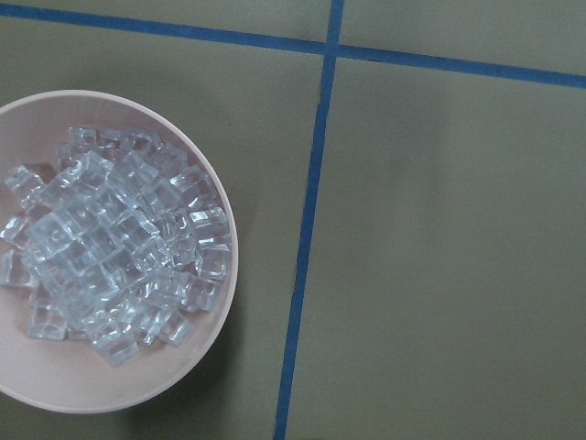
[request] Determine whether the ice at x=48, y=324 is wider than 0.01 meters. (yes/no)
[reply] Yes.
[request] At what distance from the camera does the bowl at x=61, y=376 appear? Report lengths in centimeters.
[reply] Approximately 29.9 centimeters.
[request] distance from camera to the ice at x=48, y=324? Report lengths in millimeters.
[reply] Approximately 317 millimeters.
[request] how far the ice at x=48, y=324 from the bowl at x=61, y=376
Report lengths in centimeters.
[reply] Approximately 4.2 centimeters.
